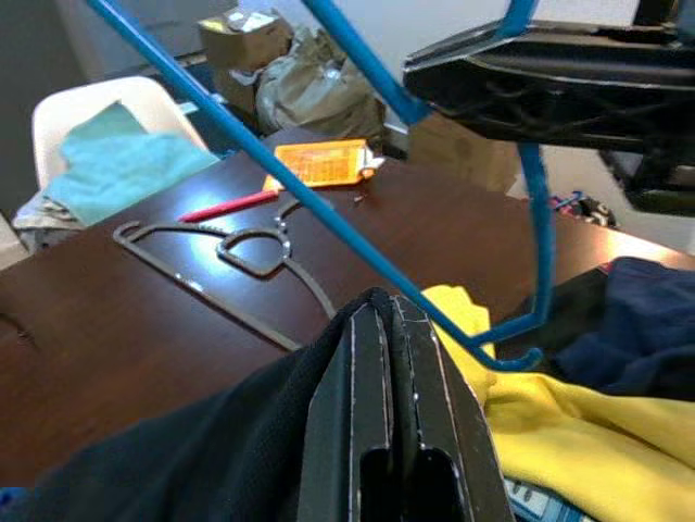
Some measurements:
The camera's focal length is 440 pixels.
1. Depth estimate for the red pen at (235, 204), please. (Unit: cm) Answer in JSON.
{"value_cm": 52.9}
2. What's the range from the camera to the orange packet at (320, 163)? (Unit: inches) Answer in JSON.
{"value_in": 23.6}
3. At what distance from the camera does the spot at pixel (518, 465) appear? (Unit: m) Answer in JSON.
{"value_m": 0.219}
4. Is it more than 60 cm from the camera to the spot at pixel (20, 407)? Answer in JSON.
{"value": false}
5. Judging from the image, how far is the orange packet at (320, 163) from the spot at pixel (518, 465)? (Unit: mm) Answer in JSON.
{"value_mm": 465}
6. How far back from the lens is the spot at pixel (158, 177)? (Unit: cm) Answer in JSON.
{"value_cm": 75.8}
